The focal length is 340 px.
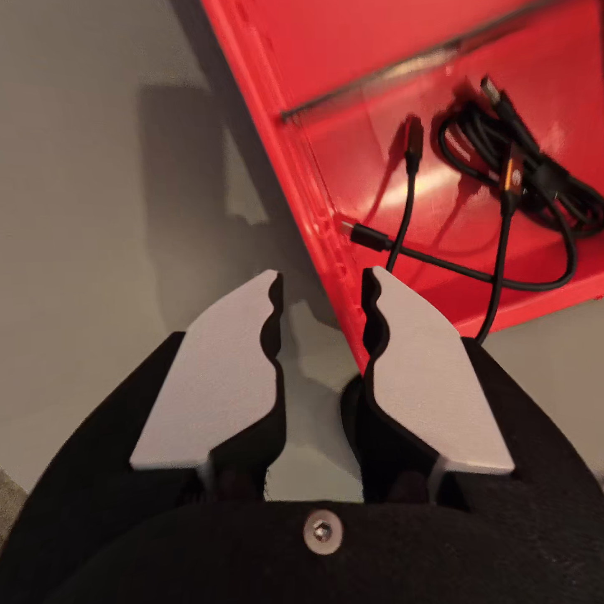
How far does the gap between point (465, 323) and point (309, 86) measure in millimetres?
169

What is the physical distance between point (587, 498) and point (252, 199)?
214 mm

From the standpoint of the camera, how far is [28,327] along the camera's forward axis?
27.2 centimetres

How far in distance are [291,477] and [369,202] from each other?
25.7cm

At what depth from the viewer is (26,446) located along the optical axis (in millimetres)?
318

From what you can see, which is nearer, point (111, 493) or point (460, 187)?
point (111, 493)

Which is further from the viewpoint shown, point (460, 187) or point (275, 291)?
point (460, 187)

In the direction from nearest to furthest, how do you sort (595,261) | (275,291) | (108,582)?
1. (108,582)
2. (275,291)
3. (595,261)

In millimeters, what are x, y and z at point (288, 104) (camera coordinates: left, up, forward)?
(7, 111, 187)

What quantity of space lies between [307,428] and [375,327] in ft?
0.74

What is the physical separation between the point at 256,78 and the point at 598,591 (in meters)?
0.16

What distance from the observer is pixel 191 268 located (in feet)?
0.81

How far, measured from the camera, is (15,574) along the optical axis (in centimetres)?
5.2

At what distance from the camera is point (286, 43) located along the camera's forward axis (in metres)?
0.19

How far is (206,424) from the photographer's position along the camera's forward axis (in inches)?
2.79

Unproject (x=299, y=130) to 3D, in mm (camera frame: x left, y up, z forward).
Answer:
(1, 101, 196)

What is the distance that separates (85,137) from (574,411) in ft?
1.39

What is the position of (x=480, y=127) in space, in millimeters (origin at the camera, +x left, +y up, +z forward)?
(-105, 102, 187)

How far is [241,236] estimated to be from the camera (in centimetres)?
23.6

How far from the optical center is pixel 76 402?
29.8cm

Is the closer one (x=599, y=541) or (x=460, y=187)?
(x=599, y=541)

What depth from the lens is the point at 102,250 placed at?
0.24m

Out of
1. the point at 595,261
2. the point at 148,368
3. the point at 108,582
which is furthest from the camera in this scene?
the point at 595,261
